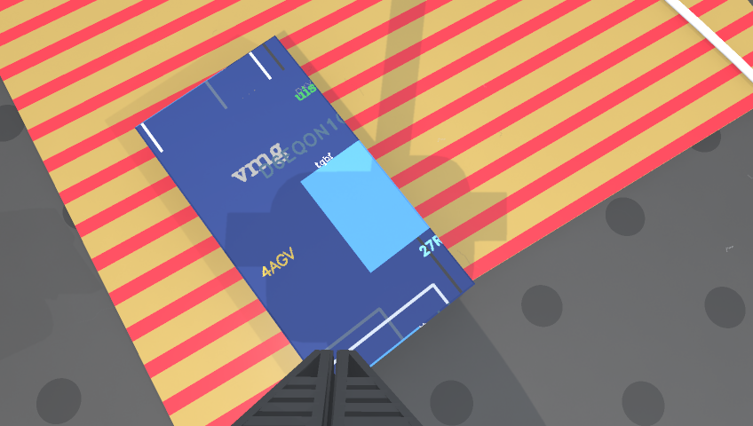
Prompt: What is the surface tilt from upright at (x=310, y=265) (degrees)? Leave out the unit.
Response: 90

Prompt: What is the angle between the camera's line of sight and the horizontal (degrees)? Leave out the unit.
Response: 76

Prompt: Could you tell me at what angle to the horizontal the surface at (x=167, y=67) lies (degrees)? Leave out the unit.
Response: 0

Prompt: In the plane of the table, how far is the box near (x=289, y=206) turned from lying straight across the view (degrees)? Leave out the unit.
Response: 52

